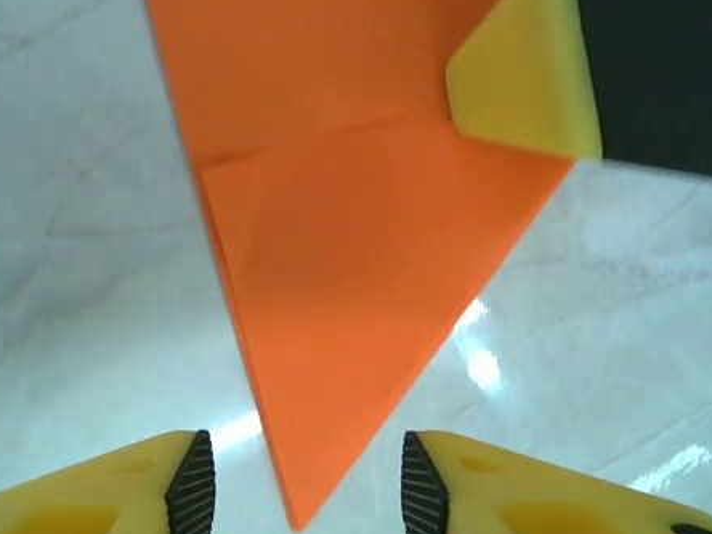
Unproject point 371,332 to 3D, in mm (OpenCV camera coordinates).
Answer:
(3, 16, 160)

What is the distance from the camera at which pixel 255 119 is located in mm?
140

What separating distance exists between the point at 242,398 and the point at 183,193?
51mm

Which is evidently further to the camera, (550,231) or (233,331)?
(550,231)

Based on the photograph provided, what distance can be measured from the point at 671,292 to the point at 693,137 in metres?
0.11

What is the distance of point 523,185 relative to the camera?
0.17m

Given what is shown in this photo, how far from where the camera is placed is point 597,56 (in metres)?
0.10

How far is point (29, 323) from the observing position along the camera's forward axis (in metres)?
0.13

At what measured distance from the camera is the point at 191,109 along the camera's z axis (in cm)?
13.4

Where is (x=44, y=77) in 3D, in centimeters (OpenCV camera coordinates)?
(-6.4, -3.9, 12.2)

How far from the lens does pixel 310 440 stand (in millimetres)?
158

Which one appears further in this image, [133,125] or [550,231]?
[550,231]

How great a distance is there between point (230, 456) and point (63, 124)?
8.5cm

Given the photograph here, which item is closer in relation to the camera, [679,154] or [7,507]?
[7,507]

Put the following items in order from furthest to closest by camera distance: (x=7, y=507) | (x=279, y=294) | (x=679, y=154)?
(x=279, y=294) → (x=679, y=154) → (x=7, y=507)

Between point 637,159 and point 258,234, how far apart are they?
0.265 ft

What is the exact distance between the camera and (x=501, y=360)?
17.5cm

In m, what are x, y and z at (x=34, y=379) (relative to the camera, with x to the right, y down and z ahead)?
(-0.070, 0.024, 0.132)

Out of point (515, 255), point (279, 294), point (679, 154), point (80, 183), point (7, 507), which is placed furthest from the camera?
point (515, 255)

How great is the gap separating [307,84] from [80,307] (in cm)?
7.1

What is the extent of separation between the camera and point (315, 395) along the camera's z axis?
15.7 centimetres

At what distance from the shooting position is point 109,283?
134mm

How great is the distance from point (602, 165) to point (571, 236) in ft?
0.07
